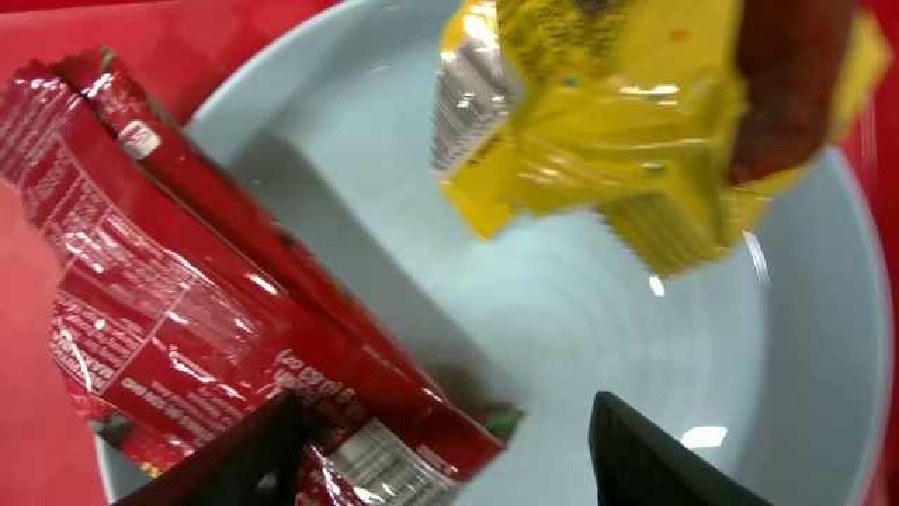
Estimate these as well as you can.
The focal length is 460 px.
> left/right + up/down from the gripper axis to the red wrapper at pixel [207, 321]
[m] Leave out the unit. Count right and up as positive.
[-0.046, +0.023]
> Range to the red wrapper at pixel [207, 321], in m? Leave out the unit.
0.087
